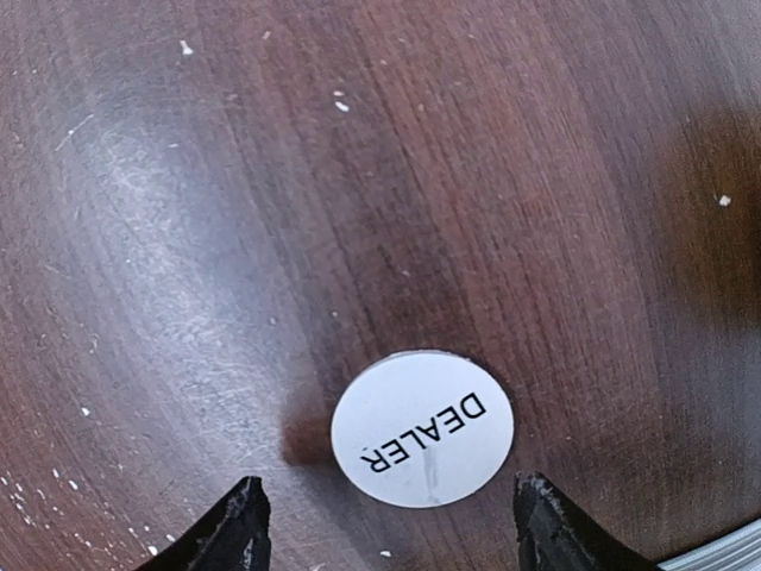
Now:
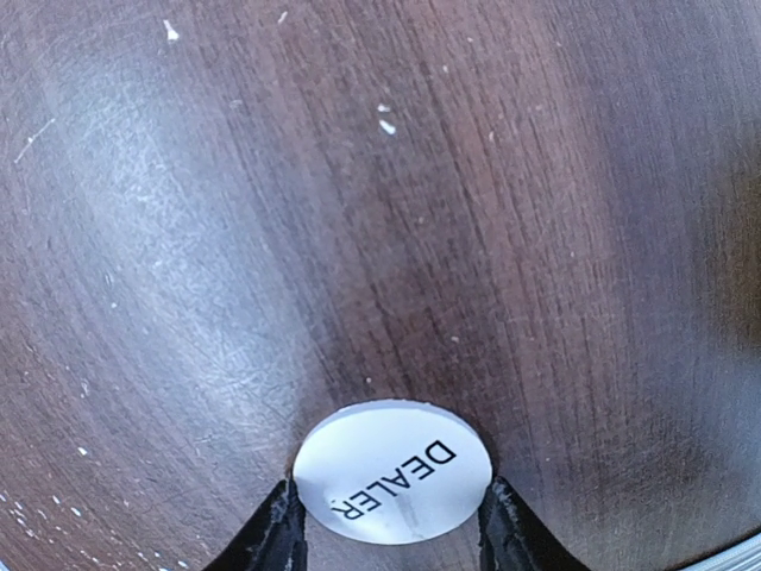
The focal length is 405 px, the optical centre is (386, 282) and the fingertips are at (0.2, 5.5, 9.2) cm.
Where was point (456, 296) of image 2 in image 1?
[402, 235]
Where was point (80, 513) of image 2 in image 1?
[77, 486]
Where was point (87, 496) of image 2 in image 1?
[85, 464]
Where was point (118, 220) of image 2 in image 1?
[138, 189]
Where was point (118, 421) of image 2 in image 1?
[121, 374]
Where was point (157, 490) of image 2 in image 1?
[150, 447]
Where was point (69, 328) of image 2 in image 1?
[87, 287]
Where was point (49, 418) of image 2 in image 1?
[58, 379]
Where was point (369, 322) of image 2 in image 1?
[333, 260]
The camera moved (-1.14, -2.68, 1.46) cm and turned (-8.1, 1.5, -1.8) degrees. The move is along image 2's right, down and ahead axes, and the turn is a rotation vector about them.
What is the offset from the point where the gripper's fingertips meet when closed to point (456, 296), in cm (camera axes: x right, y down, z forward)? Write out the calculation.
In image 1: (402, 235)
Lens distortion: small
Corrected for the turn = (402, 235) rotated by (8.1, -1.5, 1.8) degrees = (394, 176)
Shift in y = 176 - 296 = -120 px
Pixels from centre = 176 - 282 = -106 px
Depth = (focal length * move down - pixels from centre * move ahead) / shift = (405 * (-2.68) - (-106) * 1.46) / (-120) = (-1085.4 - (-154.76)) / (-120) = -930.64 / (-120) = 7.8 cm
Right of the camera = (x - centre x) * depth / focal length = (456 - 386) * 7.8 / 405 = 1.3 cm
Down from the camera = (y - centre y) * depth / focal length = (296 - 282) * 7.8 / 405 = 0.3 cm
Offset = (right, down, depth) - fingertips = (1.3, 0.3, 7.8) - (0.2, 5.5, 9.2) = (1.1, -5.2, -1.4) cm
Between the fingers? no
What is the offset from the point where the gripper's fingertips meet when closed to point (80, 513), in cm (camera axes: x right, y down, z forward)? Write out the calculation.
In image 1: (77, 486)
Lens distortion: too large to triangulate
Depth: about 10.3 cm
Right of the camera: about -11.4 cm
Down from the camera: about 8.6 cm
Offset = (right, down, depth) - fingertips = (-11.4, 8.6, 10.3) - (0.2, 5.5, 9.2) = (-11.6, 3.1, 1.1) cm
Between the fingers? no
